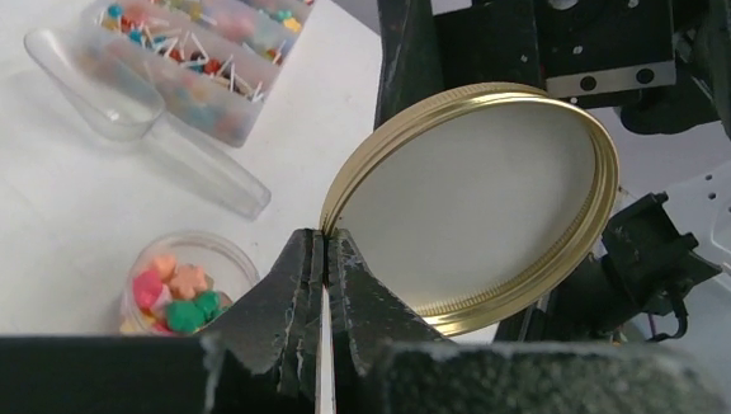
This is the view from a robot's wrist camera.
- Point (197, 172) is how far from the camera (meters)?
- 0.465 m.
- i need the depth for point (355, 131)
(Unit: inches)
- 23.8 in.
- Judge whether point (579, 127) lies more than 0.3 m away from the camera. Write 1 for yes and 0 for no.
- 0
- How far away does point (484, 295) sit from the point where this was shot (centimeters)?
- 17.9 cm.
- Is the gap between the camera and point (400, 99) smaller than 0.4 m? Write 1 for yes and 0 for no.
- 1
